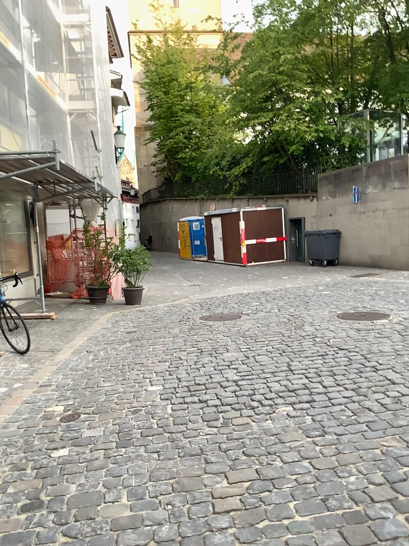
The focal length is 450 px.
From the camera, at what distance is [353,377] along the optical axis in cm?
421

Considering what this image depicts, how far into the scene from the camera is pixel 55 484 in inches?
108

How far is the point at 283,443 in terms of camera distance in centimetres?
305

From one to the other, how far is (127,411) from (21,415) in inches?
35.3

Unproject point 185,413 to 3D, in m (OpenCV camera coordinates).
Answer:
(-0.16, 1.14, 3.64)

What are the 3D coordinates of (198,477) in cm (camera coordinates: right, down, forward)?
(-4, 123, 271)

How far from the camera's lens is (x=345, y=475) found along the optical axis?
2617mm

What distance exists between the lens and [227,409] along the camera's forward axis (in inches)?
145

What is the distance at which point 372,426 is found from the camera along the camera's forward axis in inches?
126

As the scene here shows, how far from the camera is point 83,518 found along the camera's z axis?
241 centimetres

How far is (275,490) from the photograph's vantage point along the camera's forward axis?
2.53 m

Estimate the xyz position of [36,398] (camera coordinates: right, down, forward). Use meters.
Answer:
(-1.54, 1.16, 4.14)

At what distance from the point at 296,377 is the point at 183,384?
42.4 inches

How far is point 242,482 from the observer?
104 inches
